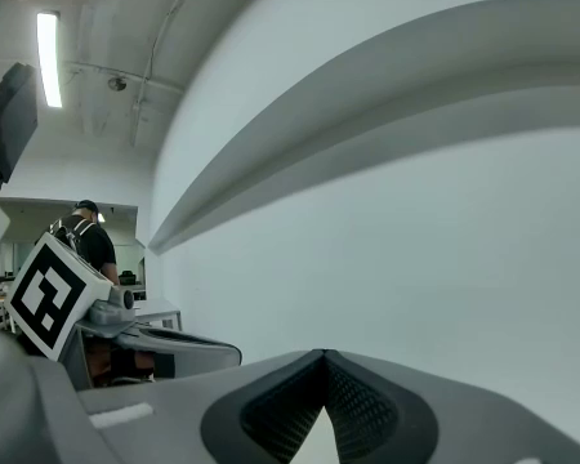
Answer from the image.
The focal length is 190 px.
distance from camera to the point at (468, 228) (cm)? 25.1
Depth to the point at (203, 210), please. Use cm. 123.6
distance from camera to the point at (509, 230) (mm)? 197
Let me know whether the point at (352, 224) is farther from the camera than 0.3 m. yes
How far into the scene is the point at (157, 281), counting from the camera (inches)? 108.0
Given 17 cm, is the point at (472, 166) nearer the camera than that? no
